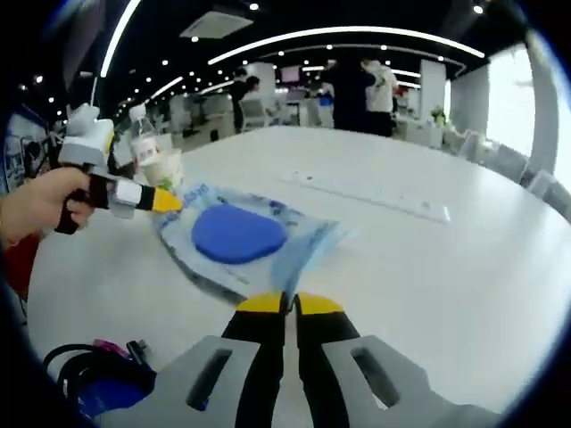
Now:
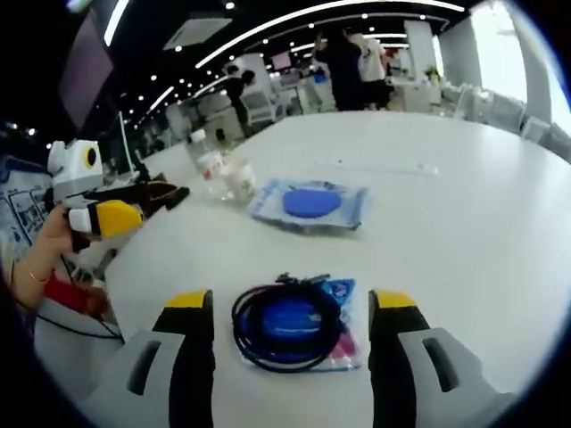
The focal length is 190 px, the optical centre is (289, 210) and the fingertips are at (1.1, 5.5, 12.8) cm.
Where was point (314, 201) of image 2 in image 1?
[238, 235]
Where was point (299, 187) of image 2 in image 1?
[231, 203]
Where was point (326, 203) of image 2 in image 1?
[257, 242]
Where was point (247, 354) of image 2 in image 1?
out of view
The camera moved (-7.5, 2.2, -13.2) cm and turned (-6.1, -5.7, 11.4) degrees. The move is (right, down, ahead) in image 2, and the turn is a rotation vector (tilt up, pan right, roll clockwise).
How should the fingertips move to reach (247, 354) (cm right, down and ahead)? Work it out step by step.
In image 1: out of view, so can't triangulate
Depth: about 14.8 cm
Right of the camera: about -4.3 cm
Down from the camera: about 14.7 cm
From the fingertips = (right, down, depth) - fingertips = (-4.3, 14.7, 14.8) - (1.1, 5.5, 12.8) = (-5.4, 9.2, 2.0) cm
If I closed now, would that point be between the fingertips? no
